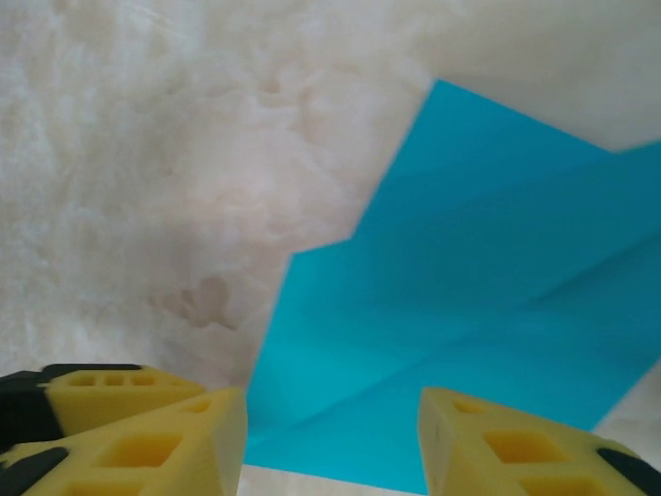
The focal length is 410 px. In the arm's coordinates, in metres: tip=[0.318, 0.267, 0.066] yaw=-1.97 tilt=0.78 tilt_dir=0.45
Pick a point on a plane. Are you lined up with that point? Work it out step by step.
Plane: at (465, 290)
Where the gripper would land if lowered straight down: (427, 361)
Error right in the picture ≈ 0.013 m
Error up in the picture ≈ 0.024 m
Picture right, in the arm's axes = (cos(yaw), sin(yaw)) = (cos(-1.97), sin(-1.97)) = (-0.389, -0.921)
Picture up, in the arm's axes = (-sin(yaw), cos(yaw)) = (0.921, -0.389)
Move = error right * picture right + error up * picture up = 0.013 * (-0.389, -0.921) + 0.024 * (0.921, -0.389) = (0.017, -0.021) m
Target = tip + move = (0.318, 0.267) + (0.017, -0.021) = (0.335, 0.246) m
Length of the move = sqrt(0.017^2 + (-0.021)^2) = 0.027 m
Lined up (within 0.02 m)? 0.027 >= 0.02, so no
